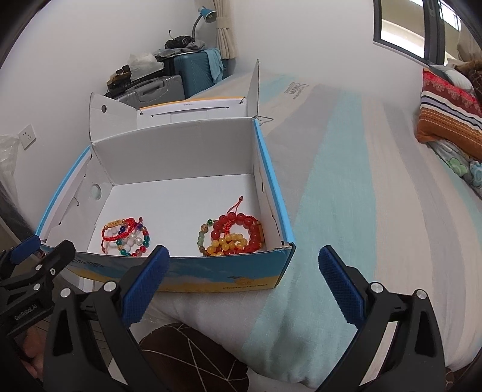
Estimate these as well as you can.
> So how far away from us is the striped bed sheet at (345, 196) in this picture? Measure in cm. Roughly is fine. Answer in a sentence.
Measured from the camera, the striped bed sheet at (345, 196) is 32 cm away.
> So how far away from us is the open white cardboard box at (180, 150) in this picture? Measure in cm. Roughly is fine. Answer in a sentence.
Measured from the camera, the open white cardboard box at (180, 150) is 31 cm away.
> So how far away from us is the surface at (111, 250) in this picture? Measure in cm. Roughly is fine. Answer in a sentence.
Measured from the camera, the surface at (111, 250) is 24 cm away.
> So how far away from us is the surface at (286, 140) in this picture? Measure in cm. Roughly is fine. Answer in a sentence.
Measured from the camera, the surface at (286, 140) is 48 cm away.
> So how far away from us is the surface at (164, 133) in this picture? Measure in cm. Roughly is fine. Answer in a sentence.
Measured from the camera, the surface at (164, 133) is 28 cm away.
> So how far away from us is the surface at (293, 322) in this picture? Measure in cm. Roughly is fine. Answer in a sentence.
Measured from the camera, the surface at (293, 322) is 18 cm away.
